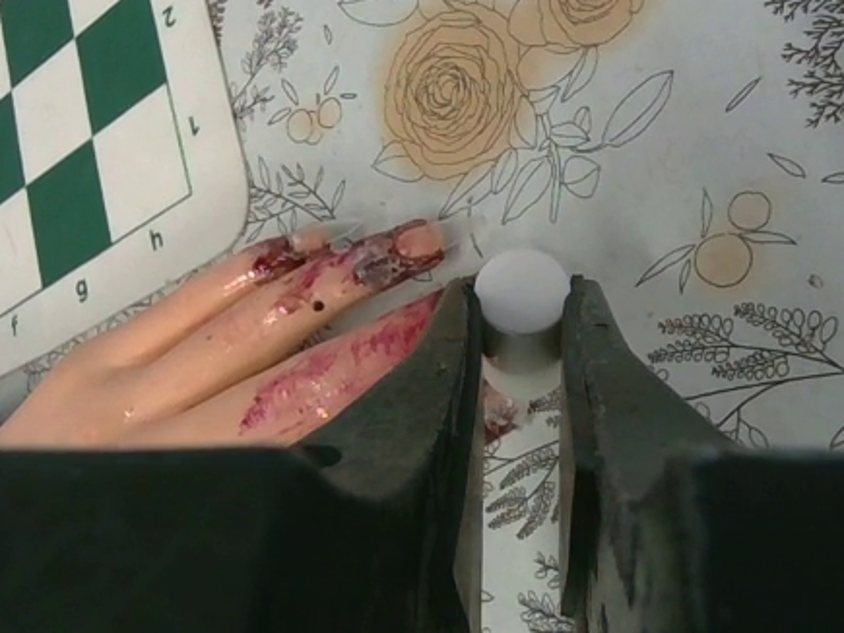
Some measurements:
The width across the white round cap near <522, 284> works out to 1.5 cm.
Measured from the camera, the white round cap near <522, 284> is 13.4 cm away.
